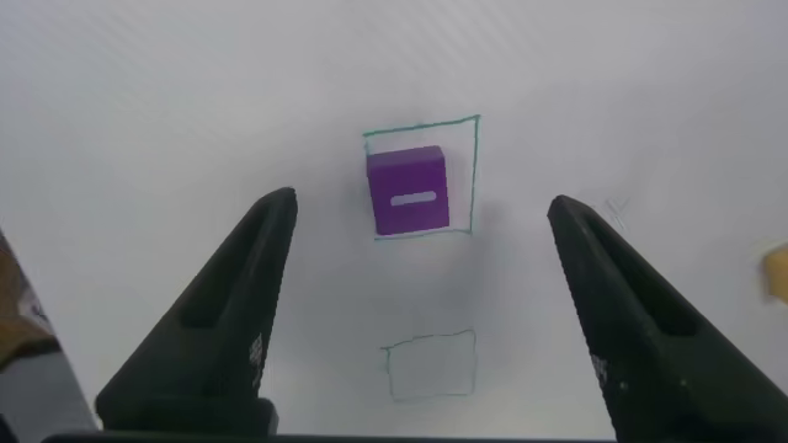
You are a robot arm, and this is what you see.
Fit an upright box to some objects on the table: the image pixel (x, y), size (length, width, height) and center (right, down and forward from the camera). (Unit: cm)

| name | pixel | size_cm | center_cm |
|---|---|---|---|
| purple cube | [408, 188] | [3.0, 2.9, 1.8] | [0.5, -1.4, 16.1] |

